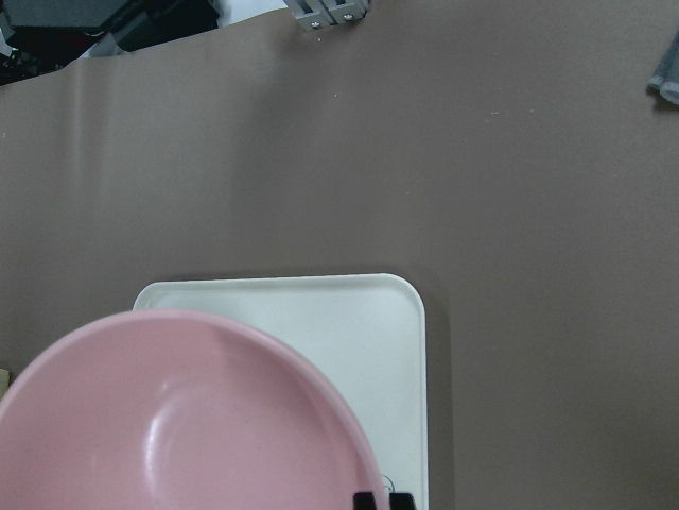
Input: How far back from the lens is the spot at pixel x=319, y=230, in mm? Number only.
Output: 441
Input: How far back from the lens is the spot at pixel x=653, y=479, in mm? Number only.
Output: 316
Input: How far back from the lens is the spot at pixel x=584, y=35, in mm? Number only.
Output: 369
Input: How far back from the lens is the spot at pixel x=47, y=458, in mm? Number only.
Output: 201
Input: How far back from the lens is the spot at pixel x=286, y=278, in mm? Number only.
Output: 440
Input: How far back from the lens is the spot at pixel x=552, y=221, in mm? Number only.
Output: 362
